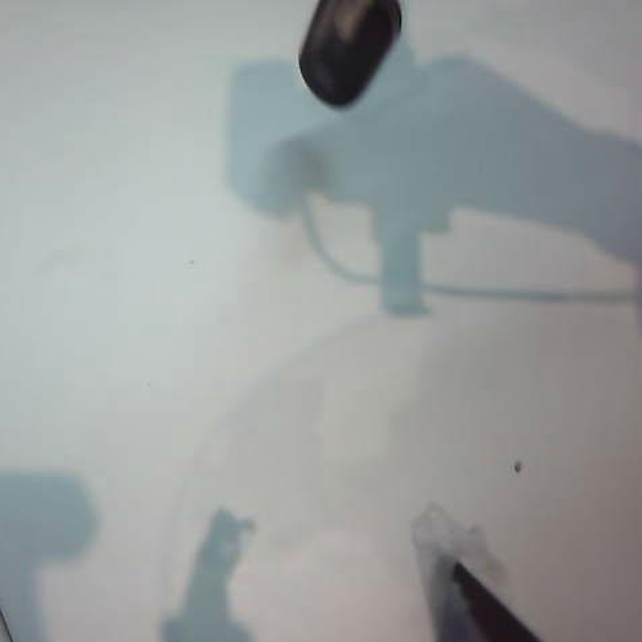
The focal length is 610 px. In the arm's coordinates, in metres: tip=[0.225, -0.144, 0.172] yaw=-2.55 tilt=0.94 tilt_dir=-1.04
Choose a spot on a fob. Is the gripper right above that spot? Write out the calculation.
Fob: pixel (348, 46)
Where the gripper would land: (184, 594)
Gap right in the image: about 0.045 m
Gap up in the image: about 0.177 m
Image right, in the arm's axes = (cos(yaw), sin(yaw)) = (cos(-2.55), sin(-2.55)) = (-0.830, -0.558)
Image up, in the arm's axes = (-sin(yaw), cos(yaw)) = (0.558, -0.830)
Move = gap right * image right + gap up * image up = 0.045 * (-0.830, -0.558) + 0.177 * (0.558, -0.830) = (0.061, -0.172) m
New position = tip + move = (0.225, -0.144) + (0.061, -0.172) = (0.286, -0.316) m
Distance to move = sqrt(0.061^2 + (-0.172)^2) = 0.182 m
Lined up (within 0.02 m)? 0.182 >= 0.02, so no
